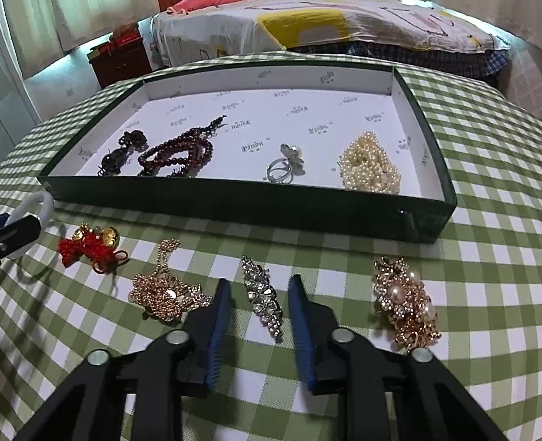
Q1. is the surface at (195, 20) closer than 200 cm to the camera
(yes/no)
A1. Yes.

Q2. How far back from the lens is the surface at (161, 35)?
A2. Roughly 138.4 cm.

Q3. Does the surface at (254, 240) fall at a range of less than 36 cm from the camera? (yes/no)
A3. Yes.

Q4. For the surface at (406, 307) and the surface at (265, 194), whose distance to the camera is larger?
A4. The surface at (265, 194).

